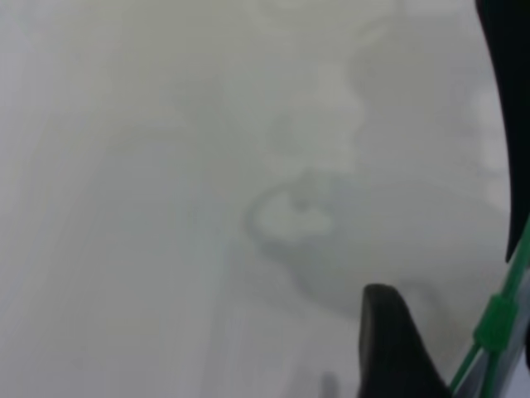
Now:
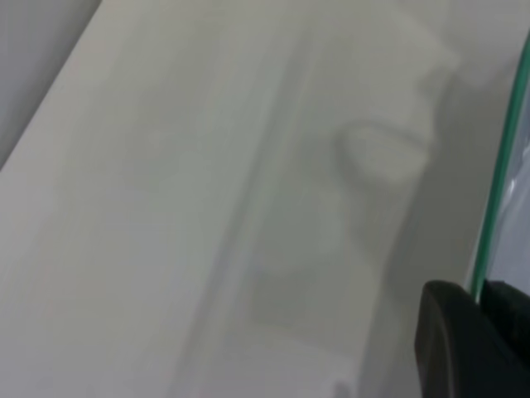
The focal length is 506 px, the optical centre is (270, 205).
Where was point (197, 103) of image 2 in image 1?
[7, 299]
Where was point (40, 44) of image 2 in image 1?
out of view
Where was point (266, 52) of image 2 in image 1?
[84, 215]
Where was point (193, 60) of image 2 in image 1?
[1, 242]
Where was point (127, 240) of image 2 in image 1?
out of view
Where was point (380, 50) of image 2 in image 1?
[210, 191]
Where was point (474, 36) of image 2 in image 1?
[307, 157]
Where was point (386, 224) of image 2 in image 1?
out of view
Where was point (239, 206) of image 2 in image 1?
out of view
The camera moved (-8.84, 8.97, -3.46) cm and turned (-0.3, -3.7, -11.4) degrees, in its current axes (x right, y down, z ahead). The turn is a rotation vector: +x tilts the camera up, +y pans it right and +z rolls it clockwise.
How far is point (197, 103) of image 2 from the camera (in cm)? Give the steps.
Same point in image 1: (7, 299)
Lens distortion: small
With the camera's turn undone = (7, 299) rotated by (0.3, 3.7, 11.4) degrees = (35, 244)
Disparity in x = 35 − 197 = -162 px
Pixels from centre = 35 − 270 = -235 px
Depth = (focal length × move right − pixels from centre × move ahead) ÷ disparity = (506 × (-8.84) − (-235) × (-3.46)) ÷ (-162) = (-4473.04 − 813.1) ÷ (-162) = -5286.14 ÷ (-162) = 32.6 cm
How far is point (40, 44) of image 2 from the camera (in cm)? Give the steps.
Same point in image 1: out of view, so can't triangulate
Estimated depth ≈ 35.3 cm
